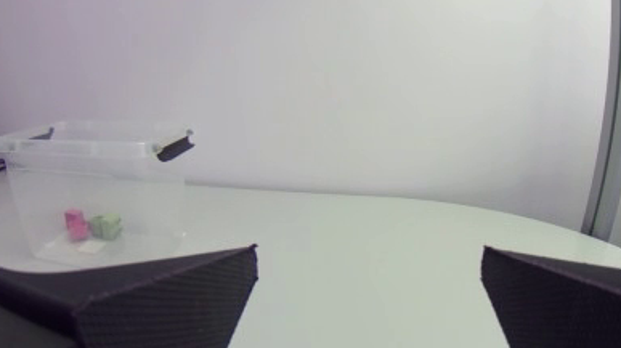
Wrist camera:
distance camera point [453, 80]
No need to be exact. 73 centimeters
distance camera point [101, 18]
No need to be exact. 74 centimeters
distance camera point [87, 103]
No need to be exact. 80 centimeters
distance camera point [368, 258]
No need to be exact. 51 centimeters
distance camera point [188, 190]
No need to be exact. 78 centimeters
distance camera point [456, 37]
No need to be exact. 70 centimeters
